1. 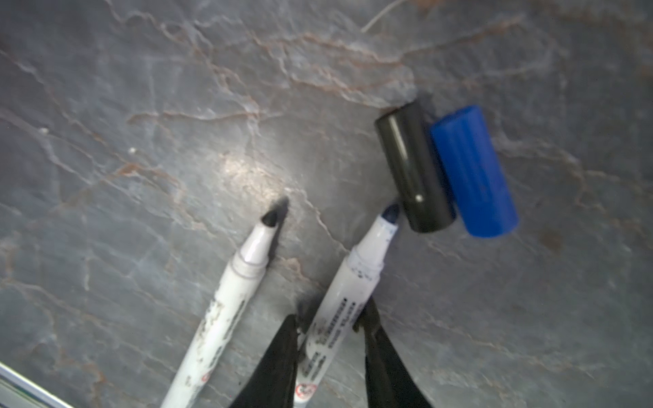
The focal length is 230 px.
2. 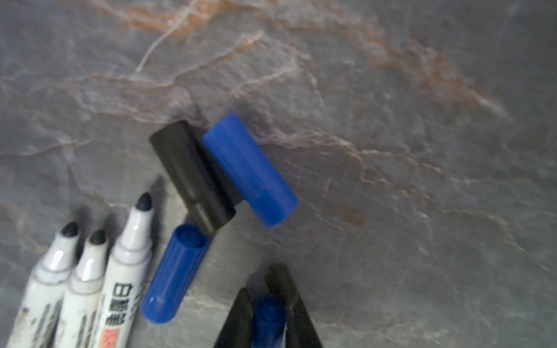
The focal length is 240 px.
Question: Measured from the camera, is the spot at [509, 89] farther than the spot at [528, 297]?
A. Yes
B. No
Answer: B

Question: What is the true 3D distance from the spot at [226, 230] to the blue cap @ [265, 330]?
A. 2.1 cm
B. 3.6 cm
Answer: B

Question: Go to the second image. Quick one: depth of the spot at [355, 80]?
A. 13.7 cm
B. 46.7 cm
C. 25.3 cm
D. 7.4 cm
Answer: D

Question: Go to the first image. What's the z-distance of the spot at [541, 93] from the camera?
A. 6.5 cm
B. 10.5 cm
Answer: A

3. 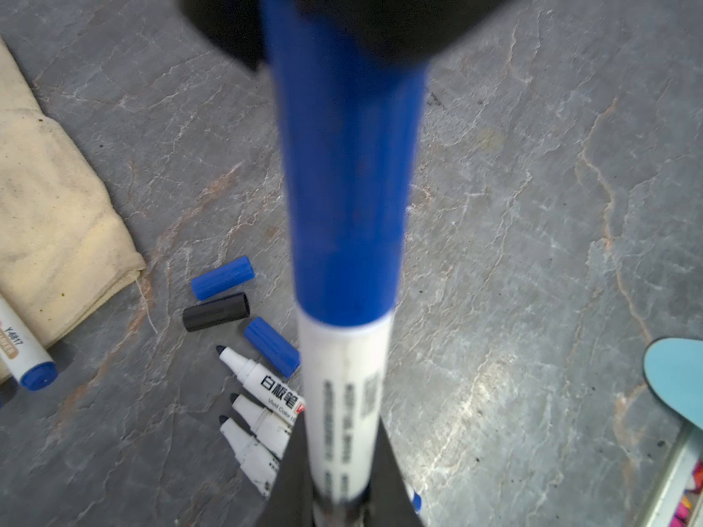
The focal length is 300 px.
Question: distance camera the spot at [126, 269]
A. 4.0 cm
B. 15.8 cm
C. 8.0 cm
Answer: B

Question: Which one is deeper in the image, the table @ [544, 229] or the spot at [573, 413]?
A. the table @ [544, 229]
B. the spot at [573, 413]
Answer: A

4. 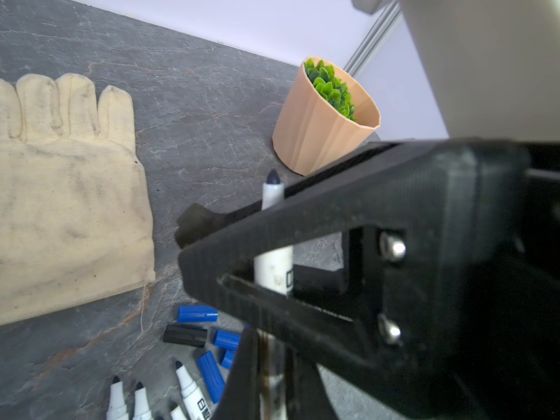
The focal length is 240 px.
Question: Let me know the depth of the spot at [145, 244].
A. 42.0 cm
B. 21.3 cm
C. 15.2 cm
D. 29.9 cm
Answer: B

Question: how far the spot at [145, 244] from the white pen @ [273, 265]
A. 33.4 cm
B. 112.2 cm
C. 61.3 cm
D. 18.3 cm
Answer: D

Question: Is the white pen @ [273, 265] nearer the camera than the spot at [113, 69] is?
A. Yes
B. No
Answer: A

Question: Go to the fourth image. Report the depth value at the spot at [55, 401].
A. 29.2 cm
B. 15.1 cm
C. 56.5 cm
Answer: B

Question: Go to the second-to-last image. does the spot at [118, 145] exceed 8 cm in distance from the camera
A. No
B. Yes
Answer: B

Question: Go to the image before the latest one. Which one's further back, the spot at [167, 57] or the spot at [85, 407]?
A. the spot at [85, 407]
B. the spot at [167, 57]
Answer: B

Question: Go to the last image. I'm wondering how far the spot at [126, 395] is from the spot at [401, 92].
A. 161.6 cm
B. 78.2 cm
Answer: B

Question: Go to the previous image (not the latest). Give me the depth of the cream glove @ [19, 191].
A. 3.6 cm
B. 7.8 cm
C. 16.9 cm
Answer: C

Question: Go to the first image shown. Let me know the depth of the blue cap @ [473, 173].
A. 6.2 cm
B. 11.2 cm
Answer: A

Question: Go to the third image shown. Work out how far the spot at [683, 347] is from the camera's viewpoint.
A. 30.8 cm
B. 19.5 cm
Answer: B

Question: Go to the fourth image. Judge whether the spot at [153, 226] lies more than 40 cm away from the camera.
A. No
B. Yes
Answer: A

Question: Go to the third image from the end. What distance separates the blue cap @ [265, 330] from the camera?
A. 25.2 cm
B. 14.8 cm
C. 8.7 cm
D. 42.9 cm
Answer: C

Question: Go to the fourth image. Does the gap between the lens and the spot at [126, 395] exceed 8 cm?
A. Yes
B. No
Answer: A

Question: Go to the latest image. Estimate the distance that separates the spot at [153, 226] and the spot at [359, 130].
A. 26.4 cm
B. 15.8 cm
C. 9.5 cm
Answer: A

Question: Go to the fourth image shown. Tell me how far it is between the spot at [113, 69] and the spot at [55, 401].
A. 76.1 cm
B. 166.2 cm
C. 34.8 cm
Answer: C

